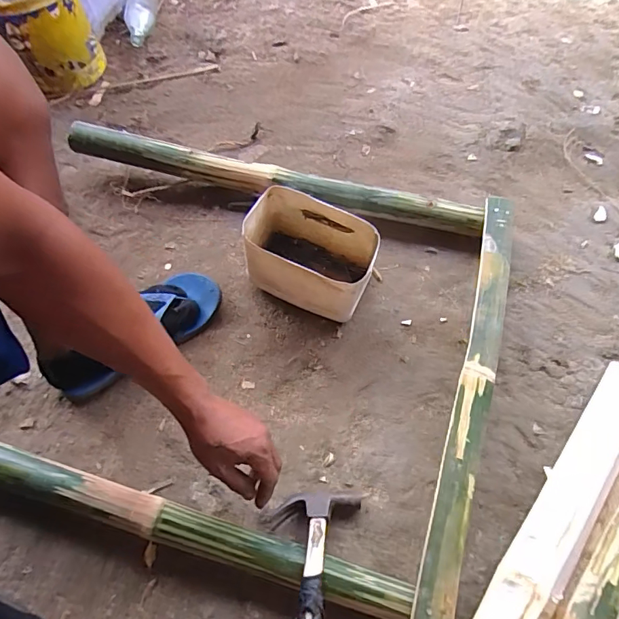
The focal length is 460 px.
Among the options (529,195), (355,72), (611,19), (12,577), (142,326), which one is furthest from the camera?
(611,19)

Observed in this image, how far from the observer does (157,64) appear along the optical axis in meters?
1.01

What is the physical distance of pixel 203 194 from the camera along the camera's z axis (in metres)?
0.81

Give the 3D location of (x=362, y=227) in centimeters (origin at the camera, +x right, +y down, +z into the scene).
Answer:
(7.4, -11.5, 63.6)

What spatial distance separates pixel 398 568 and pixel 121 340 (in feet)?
1.40

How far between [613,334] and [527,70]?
592 mm

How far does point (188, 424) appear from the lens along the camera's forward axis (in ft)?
1.54

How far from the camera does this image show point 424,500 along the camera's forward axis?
23.18 inches

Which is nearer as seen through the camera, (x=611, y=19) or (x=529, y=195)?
(x=529, y=195)

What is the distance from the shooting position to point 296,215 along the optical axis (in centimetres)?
69.3

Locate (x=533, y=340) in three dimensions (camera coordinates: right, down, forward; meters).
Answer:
(0.325, 0.045, 0.663)

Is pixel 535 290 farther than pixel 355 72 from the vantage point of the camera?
No

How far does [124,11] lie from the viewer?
106.0cm

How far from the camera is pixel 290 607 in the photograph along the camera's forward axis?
54.6 centimetres

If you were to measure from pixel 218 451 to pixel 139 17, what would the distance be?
41.16 inches

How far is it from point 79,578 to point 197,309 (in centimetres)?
38.1

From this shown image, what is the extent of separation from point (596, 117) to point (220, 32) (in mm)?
802

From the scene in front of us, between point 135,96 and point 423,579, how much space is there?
3.301 ft

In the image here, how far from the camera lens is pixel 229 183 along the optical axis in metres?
0.78

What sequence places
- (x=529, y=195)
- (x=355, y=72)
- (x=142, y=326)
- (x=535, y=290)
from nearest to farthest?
(x=142, y=326) → (x=535, y=290) → (x=529, y=195) → (x=355, y=72)

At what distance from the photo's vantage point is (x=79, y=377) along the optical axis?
65.5cm

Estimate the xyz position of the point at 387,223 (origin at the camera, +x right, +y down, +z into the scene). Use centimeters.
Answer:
(12.7, -14.0, 74.6)

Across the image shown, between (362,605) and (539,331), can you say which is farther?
(539,331)
